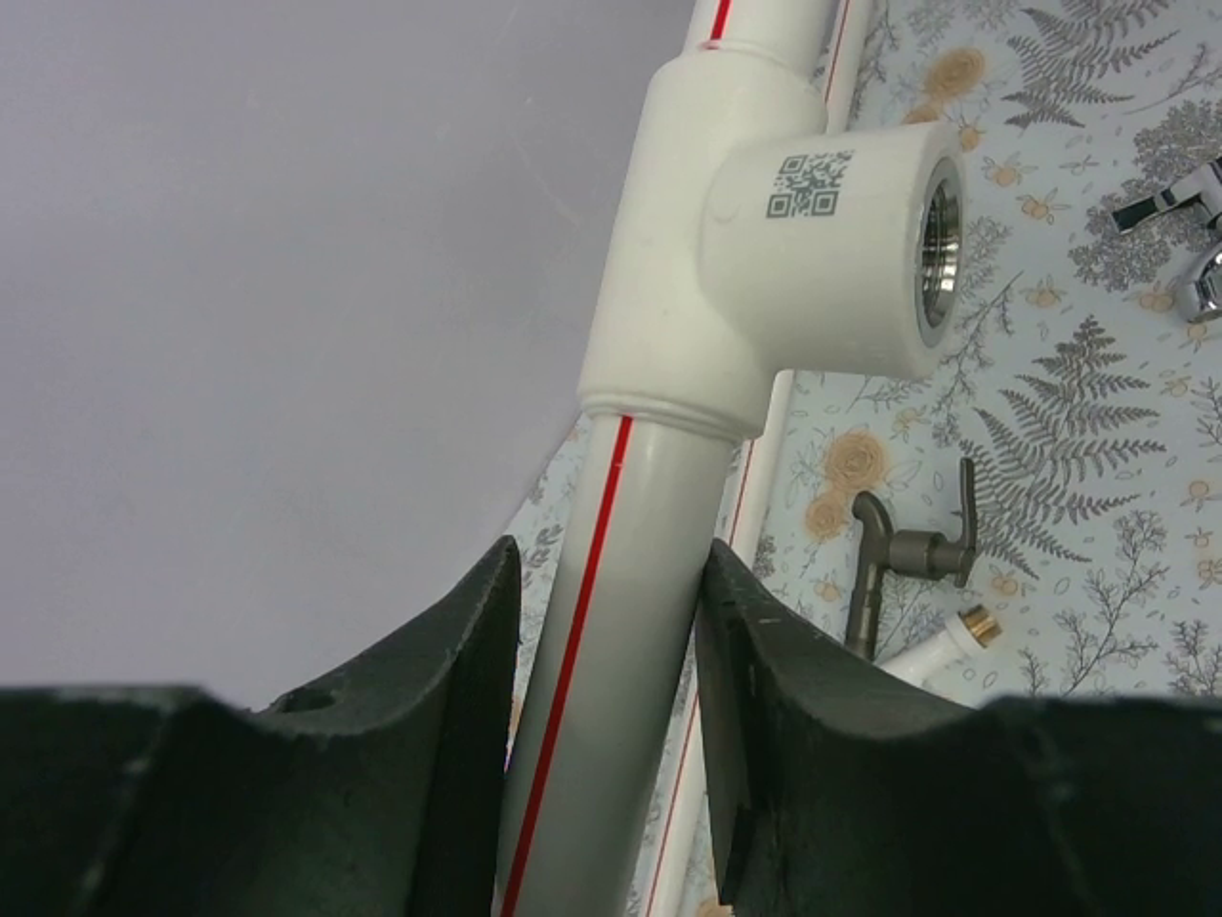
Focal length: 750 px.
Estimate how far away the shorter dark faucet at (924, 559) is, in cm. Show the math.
Real span ≈ 6.8 cm
Opposite edges: (857, 556), (973, 562)
Span in the image = √((973 − 857)² + (562 − 556)²) = 116 px
Depth = focal length × real span ÷ span in the image = 750 × 6.8 ÷ 116 = 44.0 cm
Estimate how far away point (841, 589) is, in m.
0.492
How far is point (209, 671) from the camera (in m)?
0.587
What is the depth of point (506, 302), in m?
0.574
